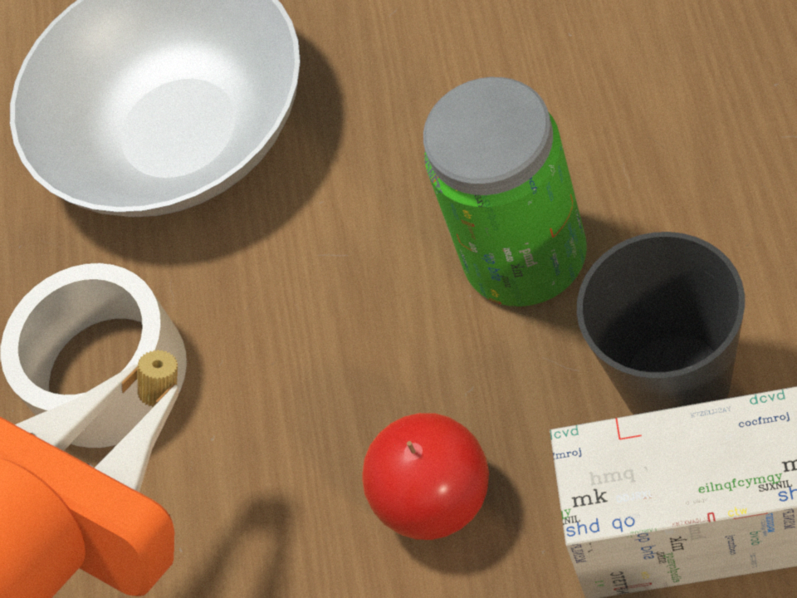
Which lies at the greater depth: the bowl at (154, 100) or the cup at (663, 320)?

the bowl

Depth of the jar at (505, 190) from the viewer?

roughly 96.6 centimetres

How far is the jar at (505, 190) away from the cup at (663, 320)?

roughly 12.7 centimetres

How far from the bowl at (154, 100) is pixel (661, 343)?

roughly 38.0 centimetres

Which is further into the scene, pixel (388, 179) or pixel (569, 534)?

pixel (388, 179)

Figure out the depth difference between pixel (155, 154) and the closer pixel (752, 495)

roughly 27.8 centimetres

